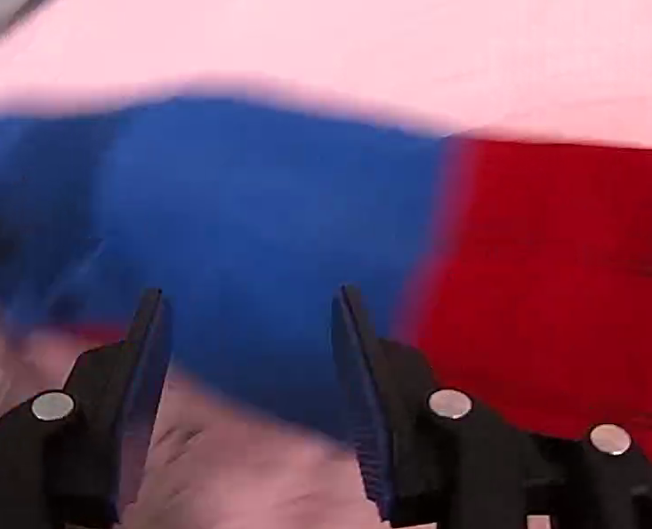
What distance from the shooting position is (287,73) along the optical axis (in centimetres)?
31.5

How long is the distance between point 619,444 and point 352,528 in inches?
5.78

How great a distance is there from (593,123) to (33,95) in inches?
18.35

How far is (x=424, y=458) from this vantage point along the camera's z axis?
0.078 metres

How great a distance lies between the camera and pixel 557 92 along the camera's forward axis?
0.238 meters

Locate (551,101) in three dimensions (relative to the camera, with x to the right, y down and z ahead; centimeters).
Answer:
(10.9, -7.2, 23.8)

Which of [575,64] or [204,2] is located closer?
[575,64]

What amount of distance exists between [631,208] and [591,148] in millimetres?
35

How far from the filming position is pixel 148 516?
228 mm

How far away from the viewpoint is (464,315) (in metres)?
0.192

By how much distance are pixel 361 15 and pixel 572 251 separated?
19.7 centimetres

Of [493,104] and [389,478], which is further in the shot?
[493,104]

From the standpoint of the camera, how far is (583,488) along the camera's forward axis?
0.071 m

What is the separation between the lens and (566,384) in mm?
170

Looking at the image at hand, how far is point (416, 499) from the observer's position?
0.239ft

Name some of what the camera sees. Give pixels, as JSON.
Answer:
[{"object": "pants", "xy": [262, 225]}]

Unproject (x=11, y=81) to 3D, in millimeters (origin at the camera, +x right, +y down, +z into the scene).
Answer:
(-326, -182, 478)

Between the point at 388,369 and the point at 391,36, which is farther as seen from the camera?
the point at 391,36
